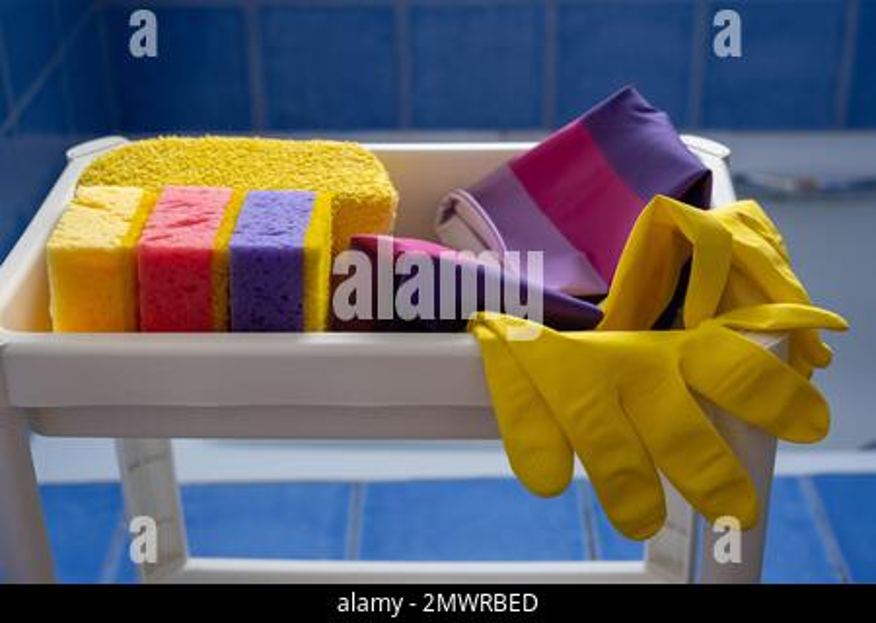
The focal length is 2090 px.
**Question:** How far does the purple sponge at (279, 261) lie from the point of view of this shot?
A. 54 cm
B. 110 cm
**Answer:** B

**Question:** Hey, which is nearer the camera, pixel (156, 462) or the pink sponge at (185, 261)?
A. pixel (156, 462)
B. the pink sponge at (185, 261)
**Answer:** B

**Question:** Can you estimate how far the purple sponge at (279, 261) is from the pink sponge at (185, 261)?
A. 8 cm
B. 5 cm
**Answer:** B

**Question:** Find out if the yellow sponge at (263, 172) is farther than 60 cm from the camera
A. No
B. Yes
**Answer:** B

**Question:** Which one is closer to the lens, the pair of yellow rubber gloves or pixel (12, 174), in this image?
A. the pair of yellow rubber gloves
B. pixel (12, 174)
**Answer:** A

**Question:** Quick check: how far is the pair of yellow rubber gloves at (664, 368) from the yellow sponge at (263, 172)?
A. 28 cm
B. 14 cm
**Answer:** A

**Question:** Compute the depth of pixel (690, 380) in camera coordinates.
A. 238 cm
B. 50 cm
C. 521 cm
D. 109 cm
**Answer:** D

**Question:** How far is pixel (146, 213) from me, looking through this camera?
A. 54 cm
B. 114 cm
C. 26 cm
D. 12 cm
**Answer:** B

